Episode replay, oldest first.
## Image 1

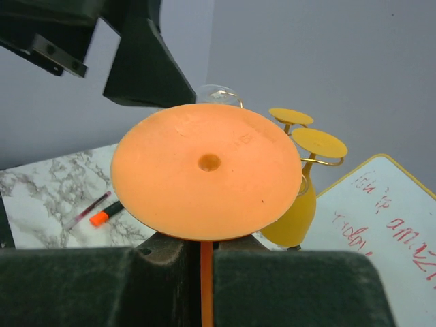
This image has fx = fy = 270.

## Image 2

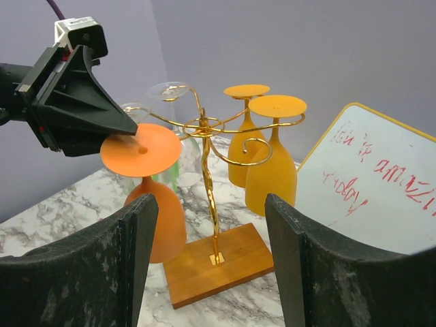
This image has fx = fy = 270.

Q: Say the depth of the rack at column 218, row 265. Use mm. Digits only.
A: 526
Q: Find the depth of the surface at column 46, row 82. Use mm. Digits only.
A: 243
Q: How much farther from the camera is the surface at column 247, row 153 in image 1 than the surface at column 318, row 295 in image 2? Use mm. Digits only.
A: 37
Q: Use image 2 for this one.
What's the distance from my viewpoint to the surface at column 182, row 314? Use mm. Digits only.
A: 472
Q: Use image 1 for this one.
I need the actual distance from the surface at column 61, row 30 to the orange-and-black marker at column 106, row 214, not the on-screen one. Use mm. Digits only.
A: 503
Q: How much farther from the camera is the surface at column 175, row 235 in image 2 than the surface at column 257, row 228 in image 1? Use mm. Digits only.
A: 224
